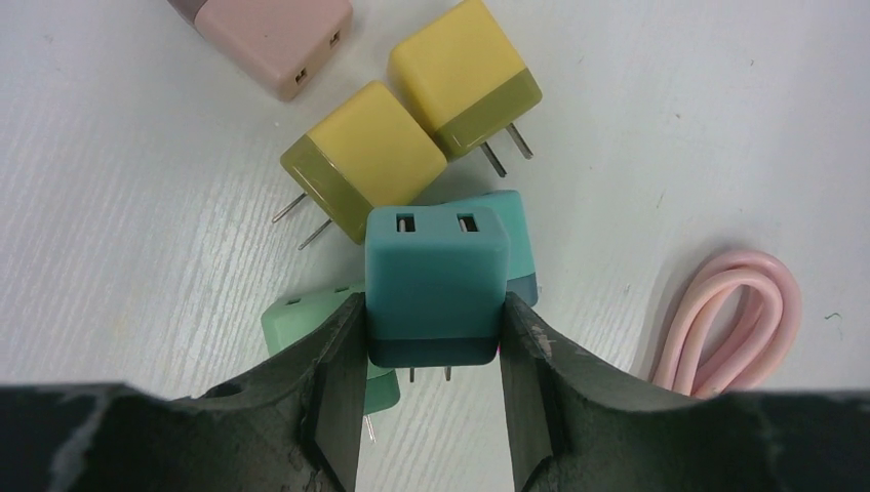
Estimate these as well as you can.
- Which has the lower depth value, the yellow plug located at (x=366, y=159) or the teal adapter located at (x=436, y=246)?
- It looks like the teal adapter is nearer.
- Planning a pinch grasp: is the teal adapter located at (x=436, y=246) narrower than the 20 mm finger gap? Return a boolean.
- false
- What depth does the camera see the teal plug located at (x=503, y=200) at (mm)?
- Maybe 162 mm.
